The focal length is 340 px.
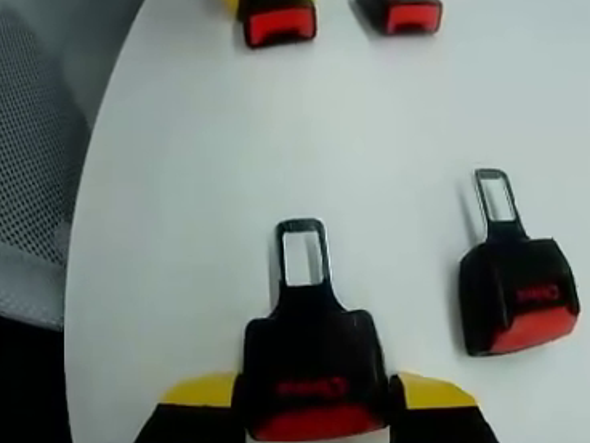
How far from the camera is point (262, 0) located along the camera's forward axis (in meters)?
0.205

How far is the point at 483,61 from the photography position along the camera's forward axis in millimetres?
221

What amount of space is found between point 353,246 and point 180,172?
9.7 centimetres

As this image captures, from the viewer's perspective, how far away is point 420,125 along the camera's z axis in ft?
0.606

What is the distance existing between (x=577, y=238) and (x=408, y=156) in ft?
0.381

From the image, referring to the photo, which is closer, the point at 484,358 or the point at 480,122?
the point at 484,358

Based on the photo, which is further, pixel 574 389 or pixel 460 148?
pixel 460 148

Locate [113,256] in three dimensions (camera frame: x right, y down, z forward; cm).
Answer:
(-8.9, 1.6, 15.0)

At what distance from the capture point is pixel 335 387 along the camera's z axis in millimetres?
104

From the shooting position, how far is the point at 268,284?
5.61 inches

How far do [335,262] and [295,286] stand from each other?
0.022m

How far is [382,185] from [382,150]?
0.075ft

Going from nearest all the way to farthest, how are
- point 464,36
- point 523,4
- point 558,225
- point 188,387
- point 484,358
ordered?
point 188,387, point 484,358, point 558,225, point 464,36, point 523,4

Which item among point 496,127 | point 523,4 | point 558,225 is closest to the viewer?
point 558,225

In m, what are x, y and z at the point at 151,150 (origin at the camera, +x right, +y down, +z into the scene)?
(-0.082, -0.041, 0.180)

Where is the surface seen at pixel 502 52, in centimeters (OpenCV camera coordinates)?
(18.0, -15.2, 23.2)

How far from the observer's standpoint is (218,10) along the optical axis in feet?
0.847

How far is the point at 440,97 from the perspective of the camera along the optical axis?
0.648 ft

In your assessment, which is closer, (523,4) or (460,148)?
(460,148)

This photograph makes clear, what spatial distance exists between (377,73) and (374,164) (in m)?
0.080

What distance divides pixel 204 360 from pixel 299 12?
21.3 centimetres

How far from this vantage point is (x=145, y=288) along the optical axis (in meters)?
0.142

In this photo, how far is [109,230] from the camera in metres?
0.157
